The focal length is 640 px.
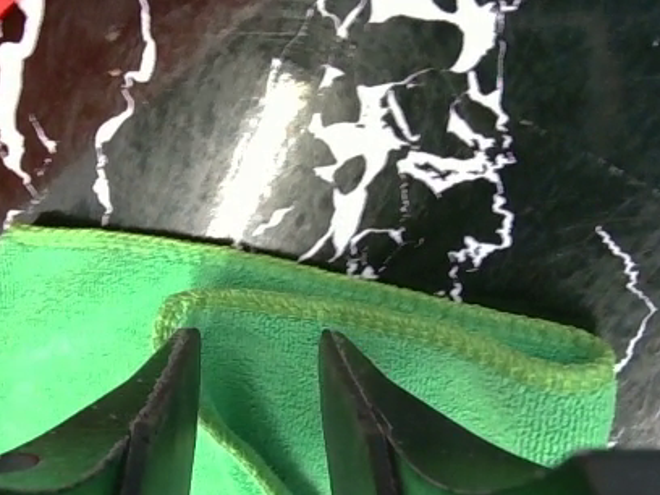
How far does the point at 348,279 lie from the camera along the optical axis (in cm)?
15.2

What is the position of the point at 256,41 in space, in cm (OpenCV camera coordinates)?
(-1.7, -4.8, 14.7)

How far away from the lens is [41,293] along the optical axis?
0.568 feet

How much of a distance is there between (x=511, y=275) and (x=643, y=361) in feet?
0.107

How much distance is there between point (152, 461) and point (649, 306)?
0.351 feet

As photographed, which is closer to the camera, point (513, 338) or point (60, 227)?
point (513, 338)

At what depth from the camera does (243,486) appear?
6.64 inches

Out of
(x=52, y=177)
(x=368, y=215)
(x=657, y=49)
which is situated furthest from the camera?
(x=52, y=177)

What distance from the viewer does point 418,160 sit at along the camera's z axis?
0.144m

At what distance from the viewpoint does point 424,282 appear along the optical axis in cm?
15.0

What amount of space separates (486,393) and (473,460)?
0.068 m

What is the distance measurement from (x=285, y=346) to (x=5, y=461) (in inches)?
3.59

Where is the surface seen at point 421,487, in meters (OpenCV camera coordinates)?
(0.009, 0.023, 0.062)

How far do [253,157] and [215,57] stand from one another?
2.5 cm

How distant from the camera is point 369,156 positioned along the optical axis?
146mm

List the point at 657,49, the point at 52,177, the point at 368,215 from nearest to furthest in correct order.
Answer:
the point at 657,49, the point at 368,215, the point at 52,177

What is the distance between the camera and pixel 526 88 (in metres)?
0.135

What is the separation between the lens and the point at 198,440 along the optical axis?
6.64 inches

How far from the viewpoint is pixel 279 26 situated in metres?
0.145

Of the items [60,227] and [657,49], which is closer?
[657,49]

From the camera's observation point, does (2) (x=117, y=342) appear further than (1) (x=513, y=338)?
Yes

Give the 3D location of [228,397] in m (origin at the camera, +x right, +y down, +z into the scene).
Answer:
(-0.027, 0.040, 0.165)

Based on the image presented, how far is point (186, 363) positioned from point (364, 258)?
5.1cm
